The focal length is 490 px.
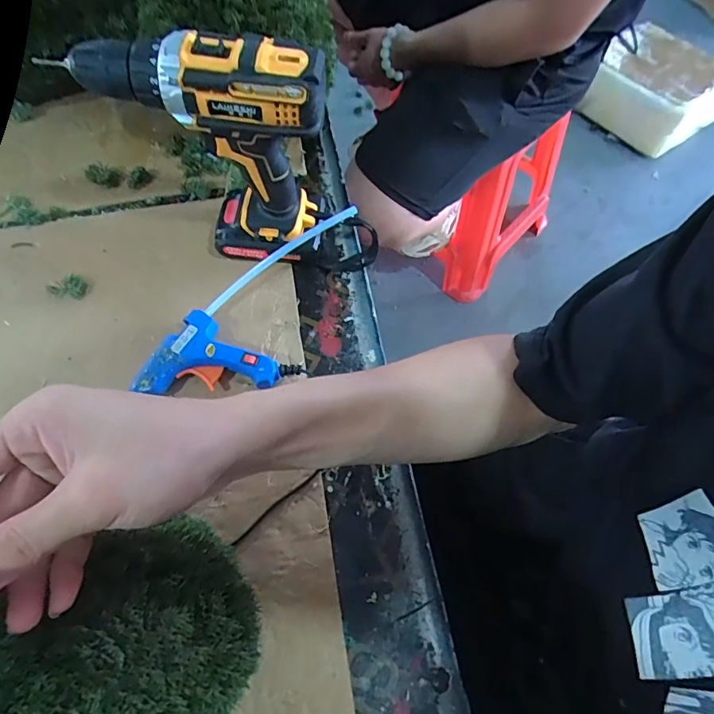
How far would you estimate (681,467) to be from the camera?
0.31 meters

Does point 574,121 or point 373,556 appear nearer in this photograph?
point 373,556

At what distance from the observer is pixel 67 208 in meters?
0.57

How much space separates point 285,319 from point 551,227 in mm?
1188

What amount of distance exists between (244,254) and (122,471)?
34.1cm

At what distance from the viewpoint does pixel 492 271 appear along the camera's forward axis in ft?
4.35

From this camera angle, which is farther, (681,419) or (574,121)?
(574,121)

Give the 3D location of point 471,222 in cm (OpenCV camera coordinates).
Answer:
(28.0, -32.8, 120.5)

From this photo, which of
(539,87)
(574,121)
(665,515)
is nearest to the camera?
(665,515)

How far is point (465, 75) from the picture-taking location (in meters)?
0.81

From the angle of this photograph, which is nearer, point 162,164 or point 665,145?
point 162,164

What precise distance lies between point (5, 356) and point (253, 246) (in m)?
0.26

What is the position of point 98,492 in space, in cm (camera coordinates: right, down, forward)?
(-11.0, 5.8, 21.0)

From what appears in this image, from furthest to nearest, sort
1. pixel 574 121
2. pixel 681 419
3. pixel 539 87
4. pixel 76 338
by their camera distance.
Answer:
1. pixel 574 121
2. pixel 539 87
3. pixel 76 338
4. pixel 681 419

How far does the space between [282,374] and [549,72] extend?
0.70 meters

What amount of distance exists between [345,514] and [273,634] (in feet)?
0.34

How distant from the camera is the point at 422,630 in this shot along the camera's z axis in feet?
1.24

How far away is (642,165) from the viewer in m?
1.49

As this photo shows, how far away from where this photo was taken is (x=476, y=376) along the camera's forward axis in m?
0.33

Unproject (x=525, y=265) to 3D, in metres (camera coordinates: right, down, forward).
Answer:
(0.474, -0.257, 1.395)

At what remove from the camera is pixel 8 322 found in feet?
1.64

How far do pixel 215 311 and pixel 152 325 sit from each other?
66 mm

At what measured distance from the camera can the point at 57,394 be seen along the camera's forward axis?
231 mm
